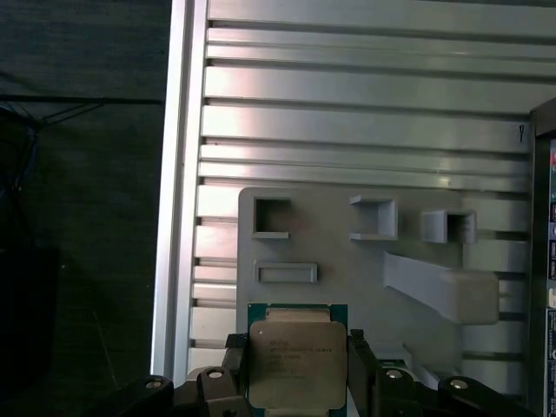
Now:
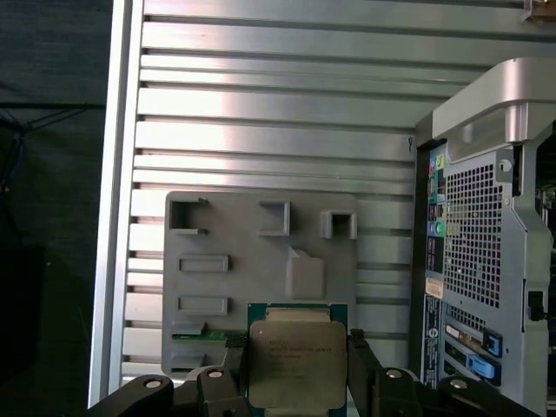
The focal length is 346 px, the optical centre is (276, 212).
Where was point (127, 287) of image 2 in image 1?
[192, 300]
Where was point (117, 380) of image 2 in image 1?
hidden
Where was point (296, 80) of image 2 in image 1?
[389, 58]
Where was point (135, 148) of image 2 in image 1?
[201, 137]
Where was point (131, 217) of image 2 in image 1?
[196, 218]
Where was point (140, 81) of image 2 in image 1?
[206, 58]
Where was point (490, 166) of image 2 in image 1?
out of view
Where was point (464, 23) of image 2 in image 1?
out of view
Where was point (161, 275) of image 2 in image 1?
[233, 287]
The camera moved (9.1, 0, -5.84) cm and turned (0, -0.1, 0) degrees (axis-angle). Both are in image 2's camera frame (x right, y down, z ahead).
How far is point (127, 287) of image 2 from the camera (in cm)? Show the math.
Same point in image 1: (192, 300)
Lens distortion: small
With the camera's turn undone = (192, 300) rotated by (0, 0.1, 0) degrees = (193, 300)
Shift in x = 193 - 127 = 66 px
Pixels from centre = 193 - 276 = -83 px
Depth = (focal length * move right - pixels from centre * move ahead) / shift = (346 * 9.1 - (-83) * (-5.84)) / 66 = (3148.6 - 484.72) / 66 = 2663.88 / 66 = 40.4 cm
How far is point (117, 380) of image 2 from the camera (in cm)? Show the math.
Same point in image 1: hidden, so can't triangulate
Depth by eye ~ 39.4 cm
